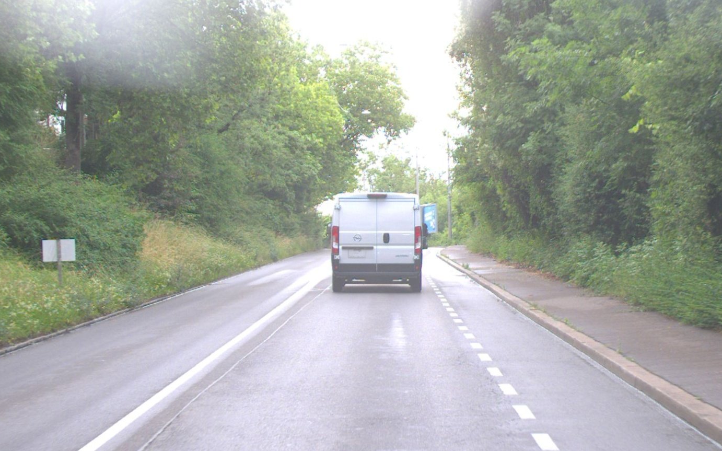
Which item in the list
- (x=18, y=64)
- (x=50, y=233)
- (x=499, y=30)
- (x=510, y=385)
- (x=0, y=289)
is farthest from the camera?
(x=499, y=30)

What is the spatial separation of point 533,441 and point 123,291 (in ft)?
74.3

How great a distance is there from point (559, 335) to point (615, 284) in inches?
395

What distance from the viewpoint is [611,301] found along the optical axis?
3028 cm

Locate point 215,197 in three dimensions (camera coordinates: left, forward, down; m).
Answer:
(5.75, 70.83, -1.11)

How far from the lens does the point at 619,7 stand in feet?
120

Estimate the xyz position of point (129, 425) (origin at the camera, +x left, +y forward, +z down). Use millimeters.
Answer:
(1784, 13833, 1528)

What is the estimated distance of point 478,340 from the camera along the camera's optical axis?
23.2 metres

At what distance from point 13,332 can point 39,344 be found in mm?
1292

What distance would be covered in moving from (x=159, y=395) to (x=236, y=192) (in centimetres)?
5658

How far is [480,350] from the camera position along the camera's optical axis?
21.2 meters

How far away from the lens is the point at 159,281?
40822 millimetres

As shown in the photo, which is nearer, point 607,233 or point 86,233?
point 86,233

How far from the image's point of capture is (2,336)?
78.8ft

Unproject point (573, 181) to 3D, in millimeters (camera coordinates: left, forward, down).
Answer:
(-5182, 43616, -1068)

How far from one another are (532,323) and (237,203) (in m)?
48.5

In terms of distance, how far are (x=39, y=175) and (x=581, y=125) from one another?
531 inches

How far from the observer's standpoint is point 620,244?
116 feet

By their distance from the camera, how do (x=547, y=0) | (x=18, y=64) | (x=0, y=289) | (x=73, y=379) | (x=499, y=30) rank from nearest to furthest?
1. (x=73, y=379)
2. (x=0, y=289)
3. (x=18, y=64)
4. (x=547, y=0)
5. (x=499, y=30)

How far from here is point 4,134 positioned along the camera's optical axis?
38.5m

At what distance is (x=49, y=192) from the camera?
121 feet

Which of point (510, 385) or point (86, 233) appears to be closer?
point (510, 385)

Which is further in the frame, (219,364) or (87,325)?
(87,325)
